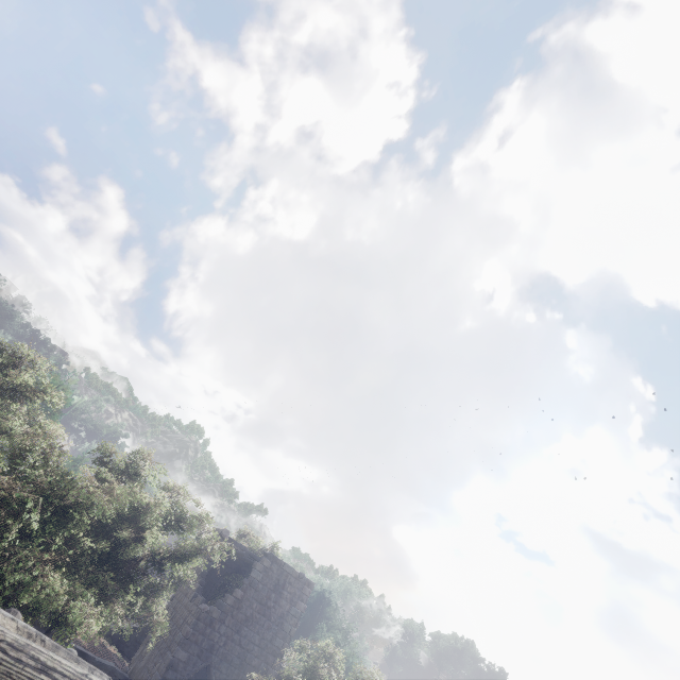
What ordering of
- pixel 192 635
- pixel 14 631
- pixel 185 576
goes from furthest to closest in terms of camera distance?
pixel 192 635 > pixel 185 576 > pixel 14 631

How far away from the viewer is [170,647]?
18250 millimetres

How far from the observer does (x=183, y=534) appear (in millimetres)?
14195

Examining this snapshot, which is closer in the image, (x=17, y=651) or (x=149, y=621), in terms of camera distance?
(x=17, y=651)

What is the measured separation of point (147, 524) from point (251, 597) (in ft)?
40.3

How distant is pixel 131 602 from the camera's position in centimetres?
1311

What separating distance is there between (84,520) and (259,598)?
1551 centimetres

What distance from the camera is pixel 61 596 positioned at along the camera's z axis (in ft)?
24.3

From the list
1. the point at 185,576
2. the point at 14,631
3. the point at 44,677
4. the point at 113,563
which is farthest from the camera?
the point at 185,576

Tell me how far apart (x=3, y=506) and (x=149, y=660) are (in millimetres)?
18145

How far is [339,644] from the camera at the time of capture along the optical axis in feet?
103

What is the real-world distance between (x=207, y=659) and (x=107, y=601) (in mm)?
11027

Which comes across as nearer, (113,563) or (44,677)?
(44,677)

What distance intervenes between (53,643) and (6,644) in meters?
0.69

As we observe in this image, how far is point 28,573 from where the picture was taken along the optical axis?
7.57 meters

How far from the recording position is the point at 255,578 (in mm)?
20641

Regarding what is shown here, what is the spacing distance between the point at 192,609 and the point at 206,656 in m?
2.36

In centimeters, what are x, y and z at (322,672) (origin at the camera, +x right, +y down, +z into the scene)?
(-79, 1501, 1537)

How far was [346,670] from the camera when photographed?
28781 mm

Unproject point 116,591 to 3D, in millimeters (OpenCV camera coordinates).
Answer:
(-7539, 8470, 11461)

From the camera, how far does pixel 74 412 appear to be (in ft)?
249

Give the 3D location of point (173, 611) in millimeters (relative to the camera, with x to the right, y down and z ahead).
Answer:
(-10324, 16855, 21109)

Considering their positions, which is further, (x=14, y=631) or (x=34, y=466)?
(x=34, y=466)
